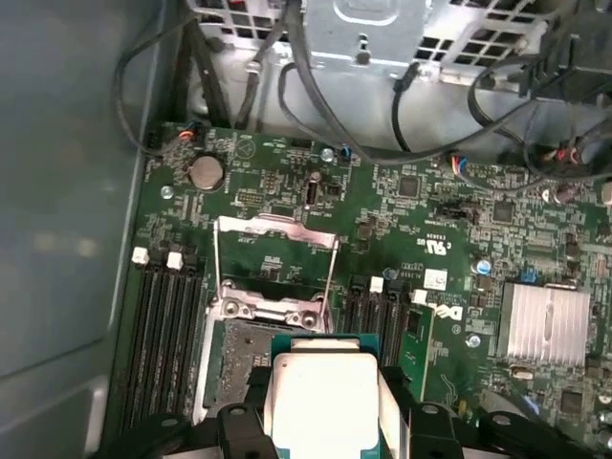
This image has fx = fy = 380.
The picture puts point (555, 52) at a depth of 0.163 meters.
A string stretched from the ribbed silver heatsink at (545, 324) to the cpu cover at (277, 228) would measure 0.164 meters.
The depth of point (496, 307) minus the depth of point (513, 427) comes out to 0.123 meters.
The distance of point (496, 307) from point (555, 52) is about 0.137 meters.
